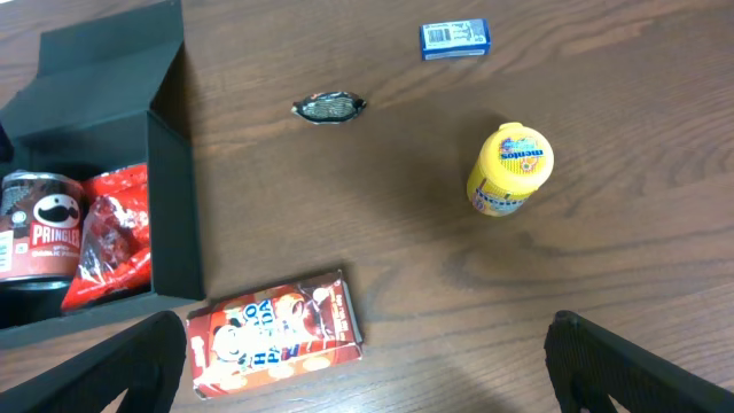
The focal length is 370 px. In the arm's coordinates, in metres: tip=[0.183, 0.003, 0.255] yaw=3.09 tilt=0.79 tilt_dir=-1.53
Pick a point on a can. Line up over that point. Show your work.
Can: pixel (513, 168)
Going straight down, the gripper lands at: (392, 343)
Offset right in the picture: about 0.099 m
Offset up in the picture: about 0.130 m
Picture right, in the arm's axes = (cos(yaw), sin(yaw)) = (cos(3.09), sin(3.09)) = (-0.999, 0.052)
Picture up, in the arm's axes = (-sin(yaw), cos(yaw)) = (-0.052, -0.999)
Move = offset right * picture right + offset up * picture up = 0.099 * (-0.999, 0.052) + 0.130 * (-0.052, -0.999) = (-0.106, -0.125) m
New position = tip + move = (0.183, 0.003) + (-0.106, -0.125) = (0.077, -0.122) m
Length of the move = sqrt((-0.106)^2 + (-0.125)^2) = 0.164 m
Lined up before the move (within 0.02 m)? 0.164 >= 0.02, so no
